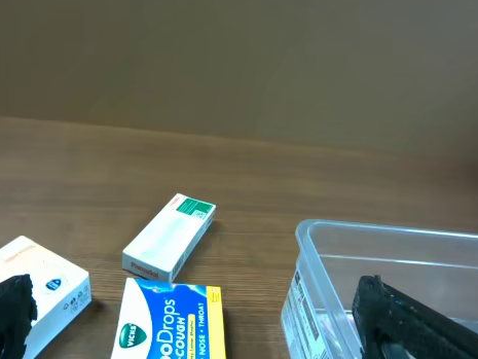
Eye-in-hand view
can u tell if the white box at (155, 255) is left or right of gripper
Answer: left
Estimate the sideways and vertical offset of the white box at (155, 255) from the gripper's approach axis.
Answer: left 3.7 centimetres and down 12.9 centimetres
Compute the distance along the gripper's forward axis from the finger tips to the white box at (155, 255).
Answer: approximately 17.1 centimetres
